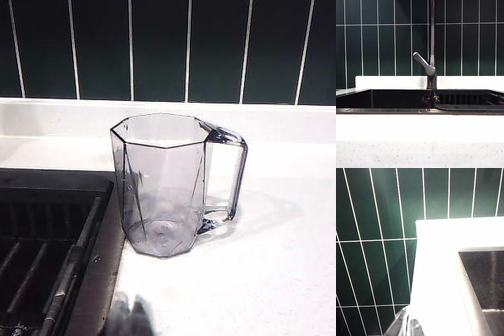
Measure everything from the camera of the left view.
Measured at the fingertips, my distance to the mug at (x=164, y=185) is 0.18 meters.
